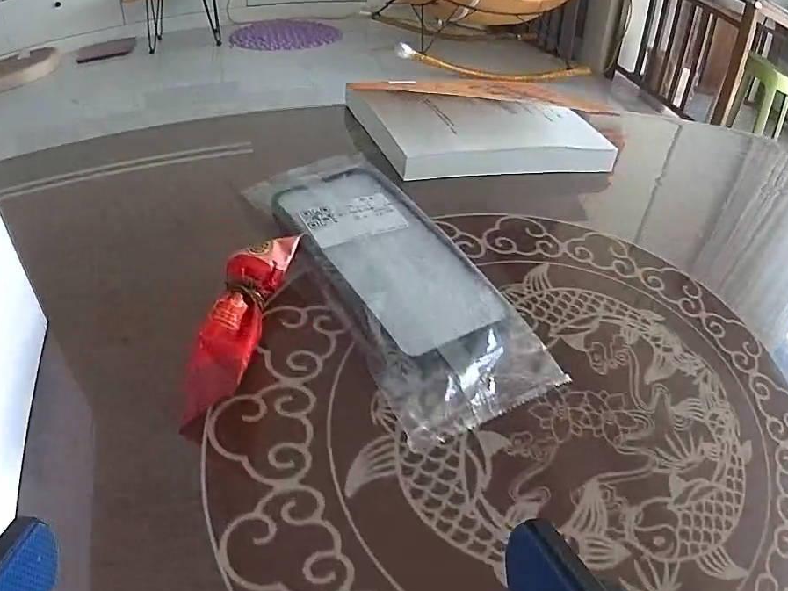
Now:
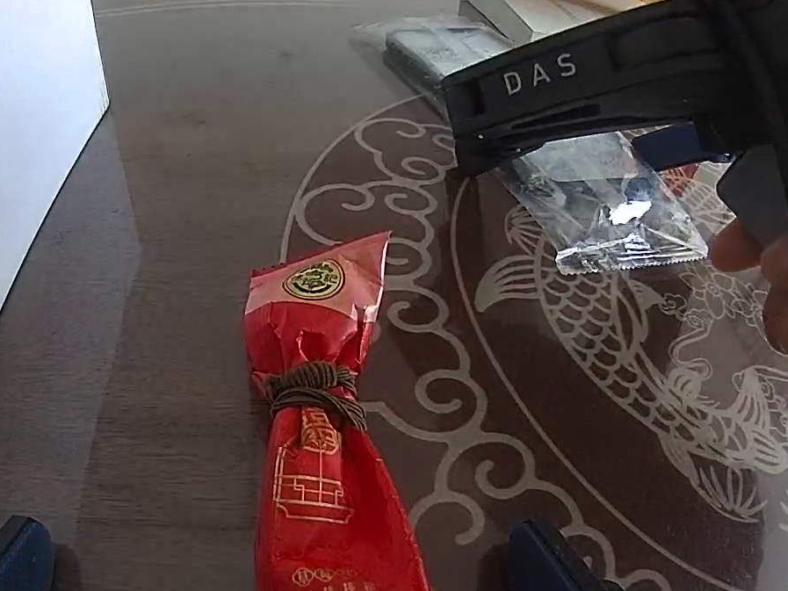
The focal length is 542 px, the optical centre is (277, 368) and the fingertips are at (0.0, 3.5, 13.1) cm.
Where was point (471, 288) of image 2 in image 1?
[342, 477]
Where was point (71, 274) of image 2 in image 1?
[51, 501]
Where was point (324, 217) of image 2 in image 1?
[229, 431]
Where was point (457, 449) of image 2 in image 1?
out of view
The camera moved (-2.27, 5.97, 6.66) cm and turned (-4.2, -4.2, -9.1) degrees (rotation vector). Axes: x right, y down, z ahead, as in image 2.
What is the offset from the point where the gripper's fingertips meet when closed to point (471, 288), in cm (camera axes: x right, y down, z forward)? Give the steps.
In image 1: (342, 477)
Lens distortion: small
Without the rotation = (342, 477) rotated by (4.2, 4.2, 9.1) degrees = (367, 449)
Shift in y = 449 − 288 = 161 px
Pixels from centre = 449 − 368 = 81 px
Depth = (focal length × move down − pixels from centre × move ahead) ÷ shift = (542 × 5.97 − 81 × 6.66) ÷ 161 = (3235.74 − 539.46) ÷ 161 = 2696.28 ÷ 161 = 16.7 cm
Right of the camera ≈ 6.3 cm
Down from the camera ≈ -2.6 cm
From the fingertips = (right, down, depth) − fingertips = (6.3, -2.6, 16.7) − (0.0, 3.5, 13.1) = (6.3, -6.1, 3.6) cm
If I closed now, would that point be between the fingertips? no
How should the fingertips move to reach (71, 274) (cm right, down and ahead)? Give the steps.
In image 1: (51, 501)
Lens distortion: too large to triangulate
Depth by eye ≈ 16.4 cm
Right of the camera ≈ -6.6 cm
Down from the camera ≈ -3.0 cm
From the fingertips = (right, down, depth) − fingertips = (-6.6, -3.0, 16.4) − (0.0, 3.5, 13.1) = (-6.6, -6.5, 3.3) cm
If I closed now, would that point be between the fingertips? no
